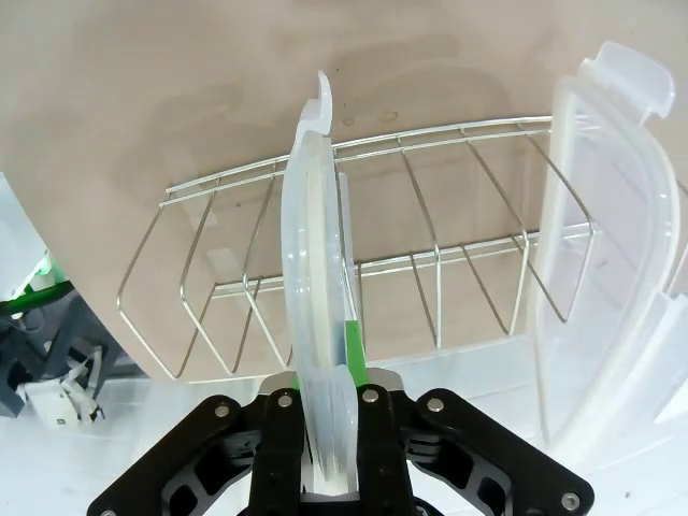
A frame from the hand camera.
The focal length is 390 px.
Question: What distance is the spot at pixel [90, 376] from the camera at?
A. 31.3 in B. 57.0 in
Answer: B

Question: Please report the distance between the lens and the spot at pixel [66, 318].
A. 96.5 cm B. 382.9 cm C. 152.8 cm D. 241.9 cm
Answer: C

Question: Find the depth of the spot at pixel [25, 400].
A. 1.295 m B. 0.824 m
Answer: A

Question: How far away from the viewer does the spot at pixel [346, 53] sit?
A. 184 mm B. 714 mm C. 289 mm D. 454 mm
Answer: A

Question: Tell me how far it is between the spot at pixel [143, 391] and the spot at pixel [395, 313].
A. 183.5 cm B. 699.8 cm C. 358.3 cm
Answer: A

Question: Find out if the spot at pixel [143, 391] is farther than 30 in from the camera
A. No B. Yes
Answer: B

